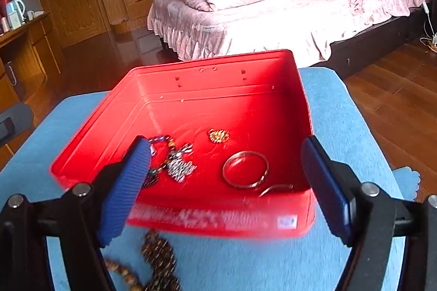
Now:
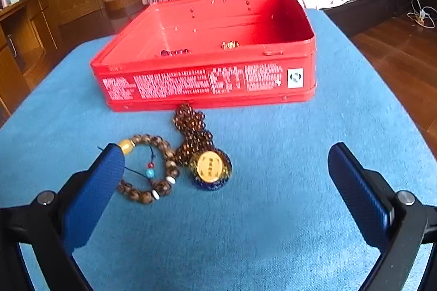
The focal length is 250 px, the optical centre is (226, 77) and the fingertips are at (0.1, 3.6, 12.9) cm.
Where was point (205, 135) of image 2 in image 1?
[173, 282]
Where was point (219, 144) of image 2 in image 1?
[189, 290]
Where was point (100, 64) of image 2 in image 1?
[61, 169]
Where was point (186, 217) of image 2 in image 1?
out of view
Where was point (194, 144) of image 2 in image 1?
[161, 290]
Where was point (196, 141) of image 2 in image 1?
[163, 286]
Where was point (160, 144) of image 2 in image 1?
[127, 278]
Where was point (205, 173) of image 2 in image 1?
out of view
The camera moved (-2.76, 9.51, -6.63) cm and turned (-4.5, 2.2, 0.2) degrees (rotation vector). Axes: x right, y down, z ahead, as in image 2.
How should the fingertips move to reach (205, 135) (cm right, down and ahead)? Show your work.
In image 1: (173, 282)
Lens distortion: too large to triangulate
Depth by eye ≈ 21.1 cm
Right of the camera ≈ -1.9 cm
Down from the camera ≈ 5.0 cm
Offset = (right, down, depth) − fingertips = (-1.9, 5.0, 21.1) − (0.1, 3.6, 12.9) = (-2.0, 1.4, 8.2) cm
Between the fingers? no
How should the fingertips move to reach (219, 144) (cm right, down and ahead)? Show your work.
In image 1: (189, 290)
Lens distortion: too large to triangulate
Depth by eye ≈ 22.2 cm
Right of the camera ≈ -0.6 cm
Down from the camera ≈ 6.1 cm
Offset = (right, down, depth) − fingertips = (-0.6, 6.1, 22.2) − (0.1, 3.6, 12.9) = (-0.7, 2.5, 9.3) cm
Between the fingers? no
